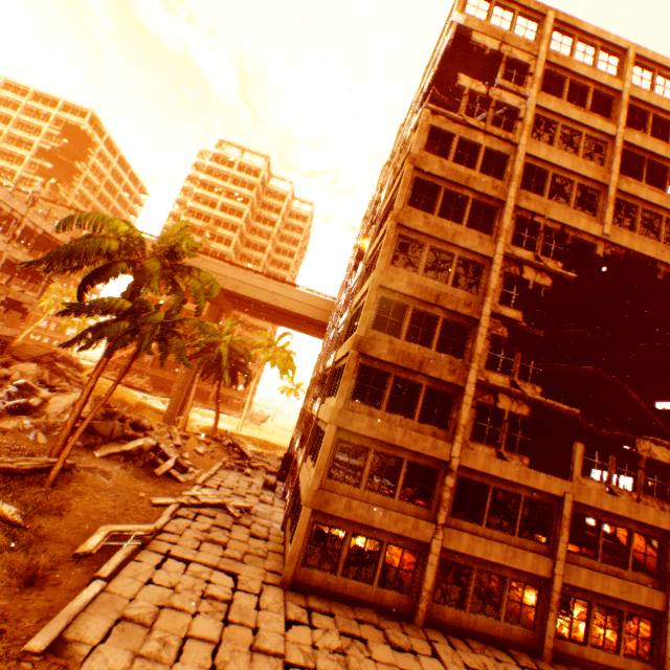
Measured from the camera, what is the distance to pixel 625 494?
1393 cm

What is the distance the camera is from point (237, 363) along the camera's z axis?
116 ft

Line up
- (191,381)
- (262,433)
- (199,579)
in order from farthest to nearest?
(262,433) → (191,381) → (199,579)

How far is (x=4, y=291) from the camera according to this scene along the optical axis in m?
26.5

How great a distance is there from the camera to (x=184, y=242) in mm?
15438

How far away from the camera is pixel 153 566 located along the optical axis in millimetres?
10383

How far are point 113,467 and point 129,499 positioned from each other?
3203 millimetres

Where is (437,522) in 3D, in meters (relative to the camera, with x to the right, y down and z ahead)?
(3.83, 7.05, 12.57)

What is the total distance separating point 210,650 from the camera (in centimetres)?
797

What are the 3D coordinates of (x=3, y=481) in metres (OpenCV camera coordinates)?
(-12.05, 5.31, 12.19)

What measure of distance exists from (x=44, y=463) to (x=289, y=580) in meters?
10.7

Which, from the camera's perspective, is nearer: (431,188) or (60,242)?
(431,188)

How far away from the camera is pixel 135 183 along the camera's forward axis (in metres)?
79.9

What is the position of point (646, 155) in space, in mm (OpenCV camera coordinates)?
(16342, -9421, 17578)

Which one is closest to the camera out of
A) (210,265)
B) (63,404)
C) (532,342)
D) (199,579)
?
(199,579)

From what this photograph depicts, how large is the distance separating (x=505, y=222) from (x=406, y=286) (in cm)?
581

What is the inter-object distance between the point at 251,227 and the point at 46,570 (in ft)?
212

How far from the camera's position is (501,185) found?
16.0 meters

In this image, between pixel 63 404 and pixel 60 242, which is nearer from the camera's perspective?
pixel 63 404

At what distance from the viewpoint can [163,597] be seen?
9242mm

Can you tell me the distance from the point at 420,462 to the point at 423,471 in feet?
35.7

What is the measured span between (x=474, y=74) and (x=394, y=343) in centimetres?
1762

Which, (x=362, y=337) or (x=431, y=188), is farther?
(x=431, y=188)
